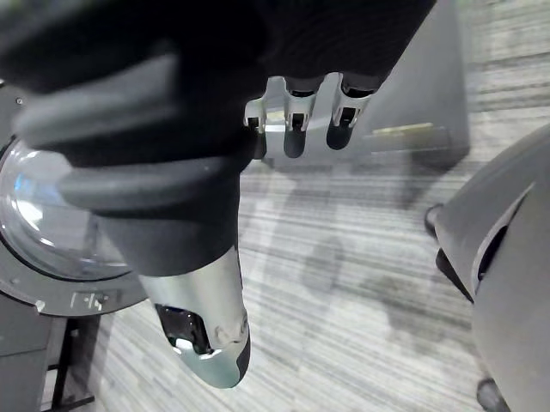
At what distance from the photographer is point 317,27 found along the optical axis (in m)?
0.056

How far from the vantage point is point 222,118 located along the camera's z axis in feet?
0.173

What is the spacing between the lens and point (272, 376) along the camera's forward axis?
0.701 m

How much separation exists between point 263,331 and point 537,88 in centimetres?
80.2

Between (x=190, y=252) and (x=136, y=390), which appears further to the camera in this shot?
(x=136, y=390)

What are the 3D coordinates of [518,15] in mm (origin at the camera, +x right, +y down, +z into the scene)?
(480, -383, 476)

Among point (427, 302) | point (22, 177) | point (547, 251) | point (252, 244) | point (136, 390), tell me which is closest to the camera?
point (547, 251)

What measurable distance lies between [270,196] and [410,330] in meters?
0.497

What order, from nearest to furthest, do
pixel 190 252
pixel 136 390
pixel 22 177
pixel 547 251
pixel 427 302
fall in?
pixel 190 252, pixel 547 251, pixel 22 177, pixel 427 302, pixel 136 390

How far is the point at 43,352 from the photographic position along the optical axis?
40.54 inches

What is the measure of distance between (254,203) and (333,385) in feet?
1.761

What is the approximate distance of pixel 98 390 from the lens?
4.356 ft

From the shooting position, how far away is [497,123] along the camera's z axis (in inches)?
18.97

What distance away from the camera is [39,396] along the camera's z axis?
3.353 ft

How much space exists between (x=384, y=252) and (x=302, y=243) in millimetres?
210

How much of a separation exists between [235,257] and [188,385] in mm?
1052

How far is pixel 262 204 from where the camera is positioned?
82.4 centimetres

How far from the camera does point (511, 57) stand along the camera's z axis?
1.569 ft

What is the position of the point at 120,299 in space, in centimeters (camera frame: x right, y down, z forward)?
(-25.8, 14.8, 45.4)

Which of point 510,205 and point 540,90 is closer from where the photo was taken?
point 510,205

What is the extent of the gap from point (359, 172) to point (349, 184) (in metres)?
0.038

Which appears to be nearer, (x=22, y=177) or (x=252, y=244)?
(x=22, y=177)

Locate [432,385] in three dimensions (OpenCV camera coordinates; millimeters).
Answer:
(313, 325, 490)
